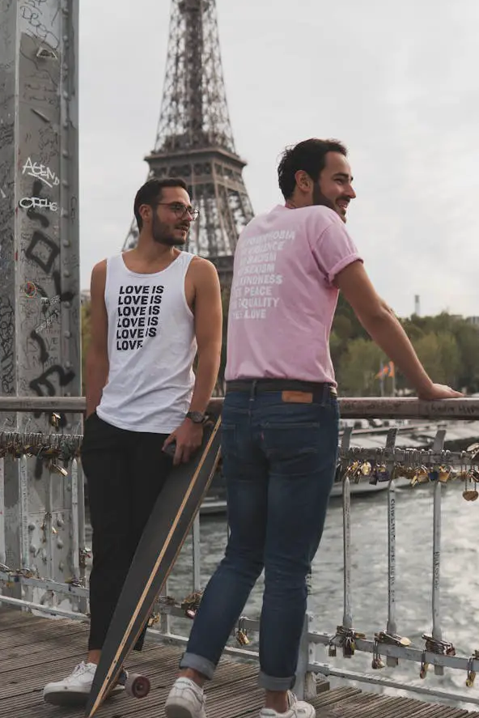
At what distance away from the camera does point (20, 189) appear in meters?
5.67

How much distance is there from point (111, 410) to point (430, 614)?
19.0 m

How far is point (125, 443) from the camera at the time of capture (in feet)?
11.0

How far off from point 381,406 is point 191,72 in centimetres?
6365

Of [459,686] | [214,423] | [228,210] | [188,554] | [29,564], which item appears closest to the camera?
[214,423]

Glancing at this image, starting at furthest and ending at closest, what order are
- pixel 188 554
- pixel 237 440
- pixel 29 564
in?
pixel 188 554, pixel 29 564, pixel 237 440

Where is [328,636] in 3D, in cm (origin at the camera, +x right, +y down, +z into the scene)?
(34, 105, 353)

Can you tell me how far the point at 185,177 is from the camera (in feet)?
198

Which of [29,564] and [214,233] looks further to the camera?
[214,233]

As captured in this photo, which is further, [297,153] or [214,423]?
[214,423]

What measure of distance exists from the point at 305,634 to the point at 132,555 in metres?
0.74

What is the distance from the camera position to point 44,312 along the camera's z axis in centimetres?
577

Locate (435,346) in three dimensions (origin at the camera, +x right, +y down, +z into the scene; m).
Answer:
(15.51, -1.02, 73.78)

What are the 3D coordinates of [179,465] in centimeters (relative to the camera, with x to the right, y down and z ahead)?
(-22, 38, 339)

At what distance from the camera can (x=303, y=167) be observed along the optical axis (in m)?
2.99

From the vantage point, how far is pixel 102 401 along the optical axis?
343cm

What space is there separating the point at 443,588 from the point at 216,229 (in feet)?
126

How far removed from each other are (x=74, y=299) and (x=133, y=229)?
165 feet

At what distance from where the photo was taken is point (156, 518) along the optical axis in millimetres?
3359

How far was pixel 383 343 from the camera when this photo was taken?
2898 mm

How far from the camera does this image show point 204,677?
2.98m

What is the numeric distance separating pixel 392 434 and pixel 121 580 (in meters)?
1.14

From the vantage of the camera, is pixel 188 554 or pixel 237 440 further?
pixel 188 554
